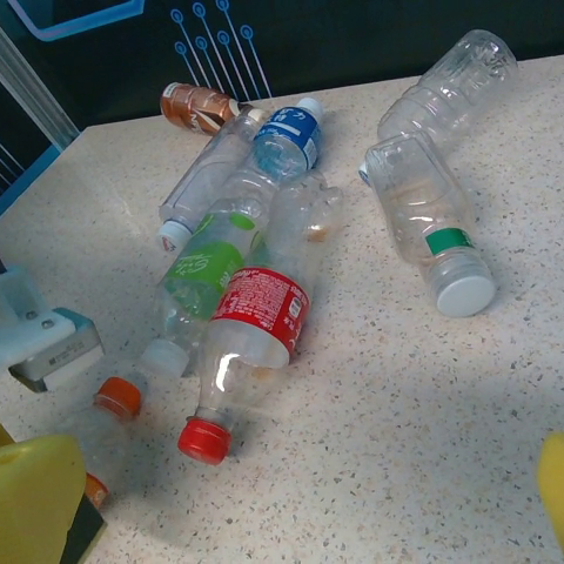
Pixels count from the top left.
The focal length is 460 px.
<question>Is the red cap near (203, 441) further left than the gripper is? Yes or no?</question>
<answer>yes</answer>
